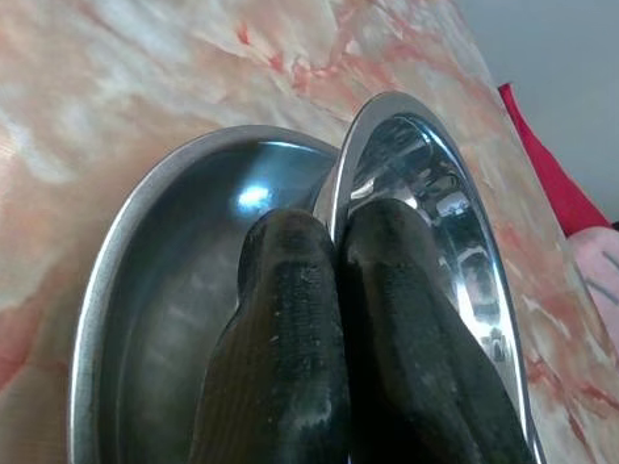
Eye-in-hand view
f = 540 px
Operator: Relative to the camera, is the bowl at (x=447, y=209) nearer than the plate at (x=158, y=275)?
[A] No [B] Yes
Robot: A
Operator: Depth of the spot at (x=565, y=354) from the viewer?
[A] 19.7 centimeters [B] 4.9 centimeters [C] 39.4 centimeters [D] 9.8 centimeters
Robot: C
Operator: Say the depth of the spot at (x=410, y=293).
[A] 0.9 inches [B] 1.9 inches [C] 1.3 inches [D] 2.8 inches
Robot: D
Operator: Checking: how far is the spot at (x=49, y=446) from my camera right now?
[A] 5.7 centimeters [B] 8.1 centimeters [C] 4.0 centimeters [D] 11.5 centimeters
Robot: D
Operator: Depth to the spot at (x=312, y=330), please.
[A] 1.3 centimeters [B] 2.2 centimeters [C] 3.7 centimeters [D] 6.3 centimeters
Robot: D
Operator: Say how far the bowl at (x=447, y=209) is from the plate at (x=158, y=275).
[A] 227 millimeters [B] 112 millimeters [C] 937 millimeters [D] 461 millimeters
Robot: B
